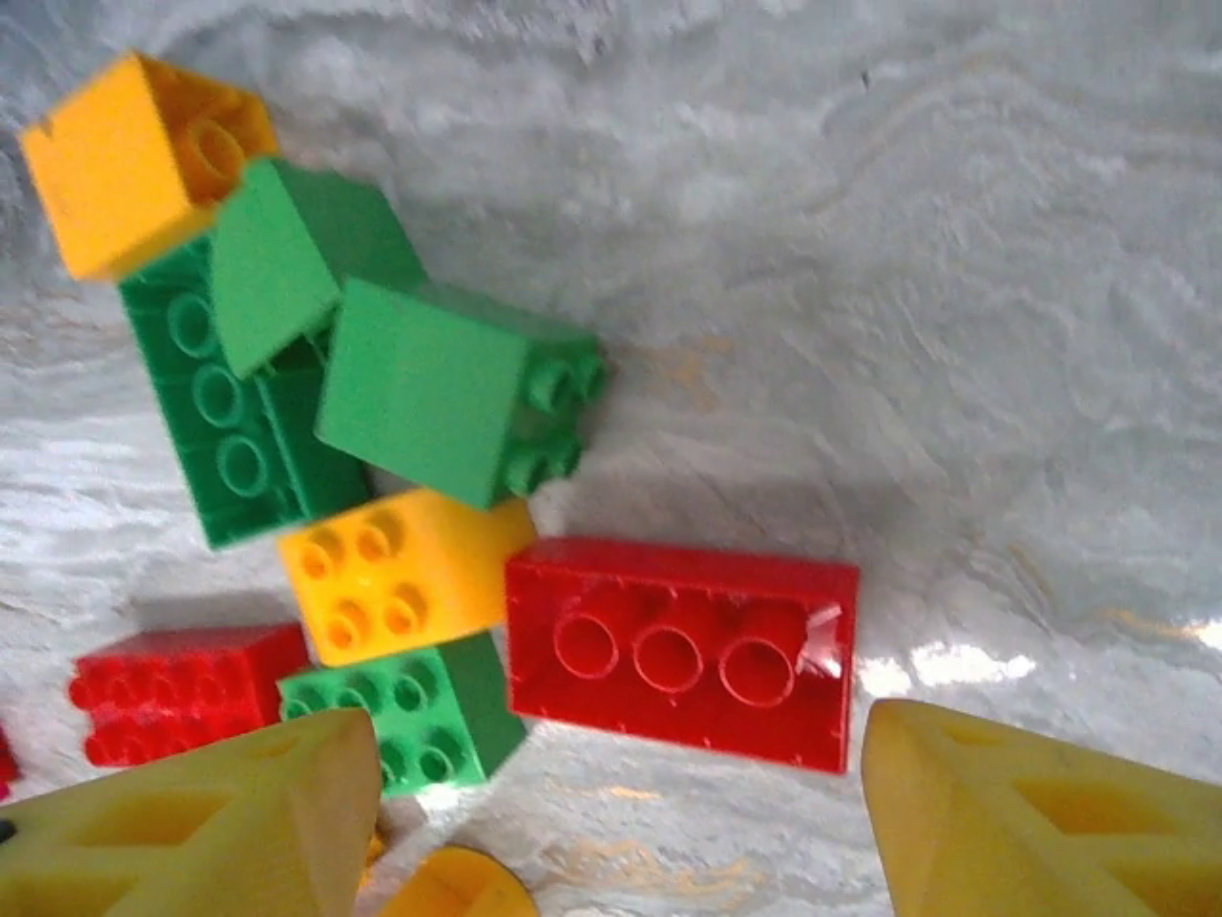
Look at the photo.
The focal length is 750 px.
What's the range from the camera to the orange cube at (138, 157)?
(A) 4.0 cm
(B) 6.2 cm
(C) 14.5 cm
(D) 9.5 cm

C

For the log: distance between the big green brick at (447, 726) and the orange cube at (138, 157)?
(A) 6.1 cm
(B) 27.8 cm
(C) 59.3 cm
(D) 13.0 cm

D

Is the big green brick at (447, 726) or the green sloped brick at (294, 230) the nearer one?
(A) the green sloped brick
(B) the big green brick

A

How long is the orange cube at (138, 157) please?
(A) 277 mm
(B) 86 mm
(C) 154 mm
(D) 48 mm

D

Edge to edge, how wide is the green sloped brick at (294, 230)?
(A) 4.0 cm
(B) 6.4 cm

A

